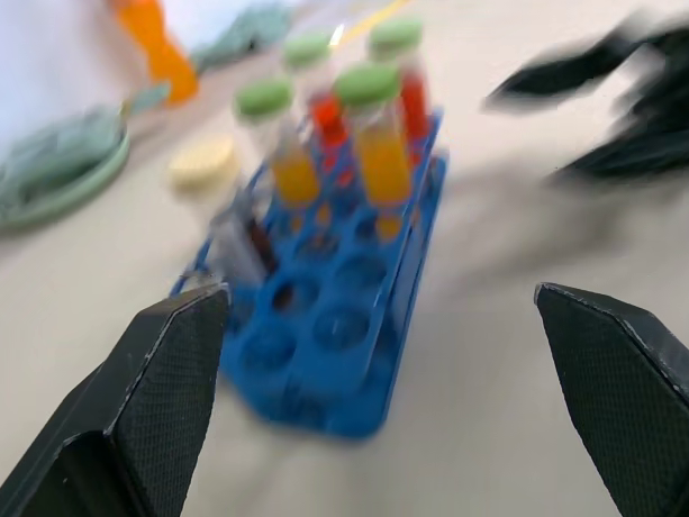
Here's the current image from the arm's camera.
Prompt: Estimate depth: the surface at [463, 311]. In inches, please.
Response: 9.9 in

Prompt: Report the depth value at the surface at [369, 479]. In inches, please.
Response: 7.8 in

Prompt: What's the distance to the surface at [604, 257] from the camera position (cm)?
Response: 25.0 cm

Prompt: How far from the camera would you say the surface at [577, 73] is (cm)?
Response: 25.7 cm

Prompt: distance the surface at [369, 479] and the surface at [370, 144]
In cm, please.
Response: 17.1 cm

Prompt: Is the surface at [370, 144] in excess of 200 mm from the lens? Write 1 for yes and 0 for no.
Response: 1

